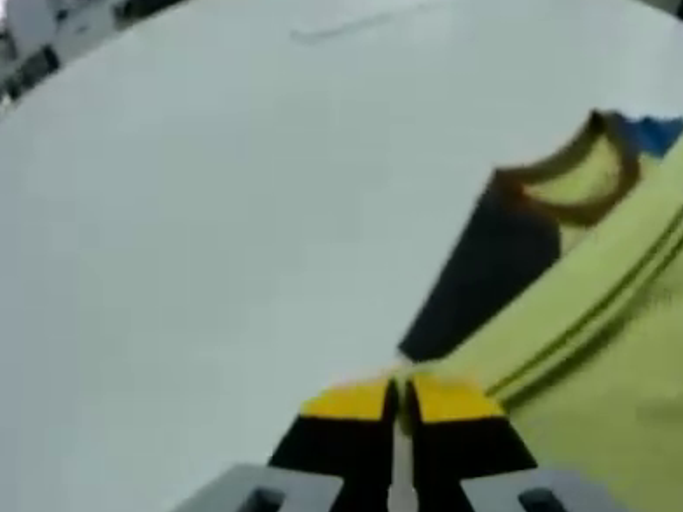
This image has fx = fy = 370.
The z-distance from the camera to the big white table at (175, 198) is 25 centimeters.
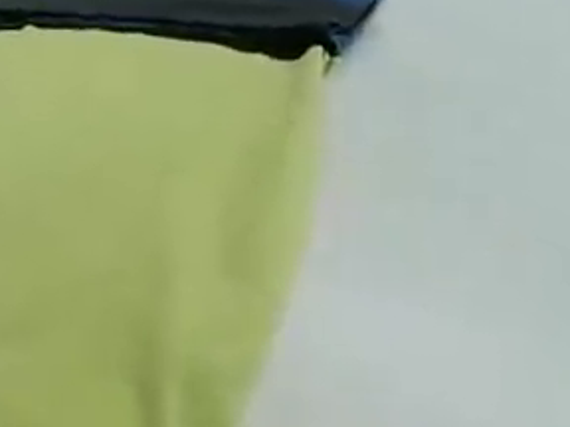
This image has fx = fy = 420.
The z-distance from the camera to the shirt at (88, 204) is 16 centimeters.
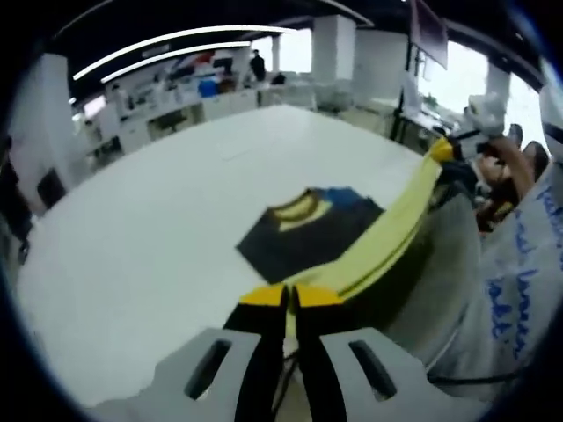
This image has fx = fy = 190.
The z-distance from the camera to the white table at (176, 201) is 46 centimeters.
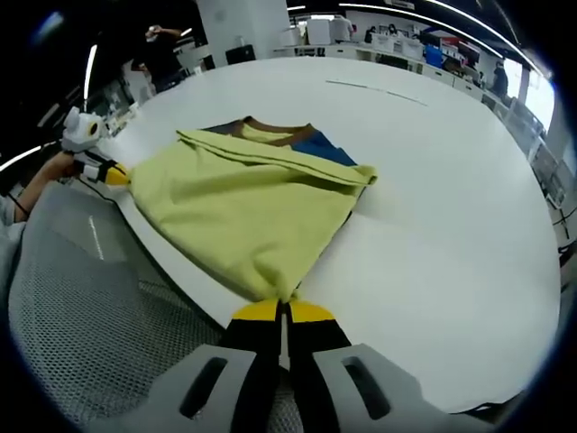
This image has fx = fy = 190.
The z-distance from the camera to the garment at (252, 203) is 18 centimeters.
